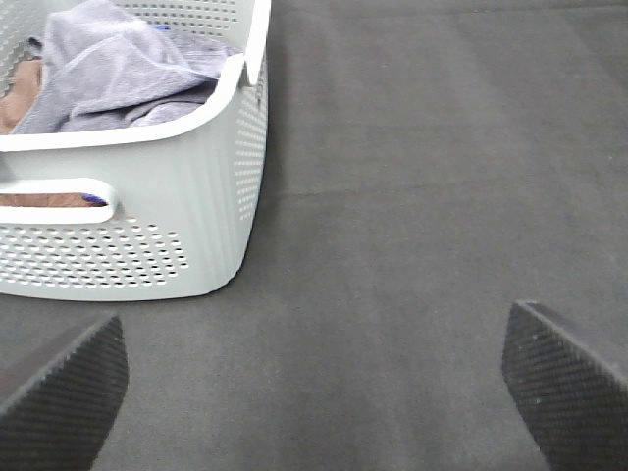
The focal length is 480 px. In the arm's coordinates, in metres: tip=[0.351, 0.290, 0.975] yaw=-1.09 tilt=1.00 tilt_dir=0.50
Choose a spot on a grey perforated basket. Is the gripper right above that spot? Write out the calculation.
Grey perforated basket: at (187, 196)
Where the gripper would land: below the image
Gap right in the image ≈ -0.076 m
Gap up in the image ≈ 0.138 m
Image right, in the arm's axes = (cos(yaw), sin(yaw)) = (cos(-1.09), sin(-1.09)) = (0.462, -0.887)
Image up, in the arm's axes = (-sin(yaw), cos(yaw)) = (0.887, 0.462)
Move = gap right × image right + gap up × image up = -0.076 × (0.462, -0.887) + 0.138 × (0.887, 0.462) = (0.087, 0.131) m
New position = tip + move = (0.351, 0.290) + (0.087, 0.131) = (0.438, 0.421) m
Distance to move = √(0.087² + 0.131²) = 0.157 m
Lined up (within 0.02 m)? 0.157 ≥ 0.02, so no
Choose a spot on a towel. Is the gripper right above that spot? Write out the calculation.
Towel: at (113, 69)
Where the gripper would land: below the image
Gap right in the image ≈ -0.180 m
Gap up in the image ≈ 0.321 m
Image right, in the arm's axes = (cos(yaw), sin(yaw)) = (cos(-1.09), sin(-1.09)) = (0.462, -0.887)
Image up, in the arm's axes = (-sin(yaw), cos(yaw)) = (0.887, 0.462)
Move = gap right × image right + gap up × image up = -0.180 × (0.462, -0.887) + 0.321 × (0.887, 0.462) = (0.202, 0.308) m
New position = tip + move = (0.351, 0.290) + (0.202, 0.308) = (0.553, 0.598) m
Distance to move = √(0.202² + 0.308²) = 0.368 m
Lined up (within 0.02 m)? 0.368 ≥ 0.02, so no
